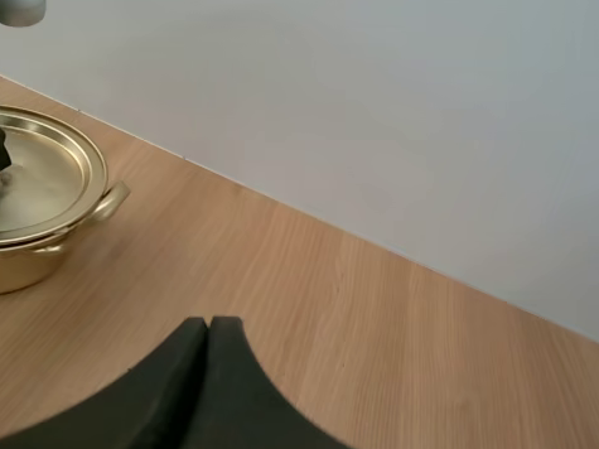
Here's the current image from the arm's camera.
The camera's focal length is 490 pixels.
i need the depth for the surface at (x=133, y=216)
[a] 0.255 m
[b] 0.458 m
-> b
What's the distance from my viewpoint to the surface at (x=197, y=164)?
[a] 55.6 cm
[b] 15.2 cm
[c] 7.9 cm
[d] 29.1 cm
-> a
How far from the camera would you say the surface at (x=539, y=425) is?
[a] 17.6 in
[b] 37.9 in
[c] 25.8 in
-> a
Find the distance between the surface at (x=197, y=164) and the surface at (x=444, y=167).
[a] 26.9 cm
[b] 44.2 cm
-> a
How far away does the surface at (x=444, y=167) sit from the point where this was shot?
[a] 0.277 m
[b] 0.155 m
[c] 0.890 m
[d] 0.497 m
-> d
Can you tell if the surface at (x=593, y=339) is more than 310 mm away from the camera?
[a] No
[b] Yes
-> b
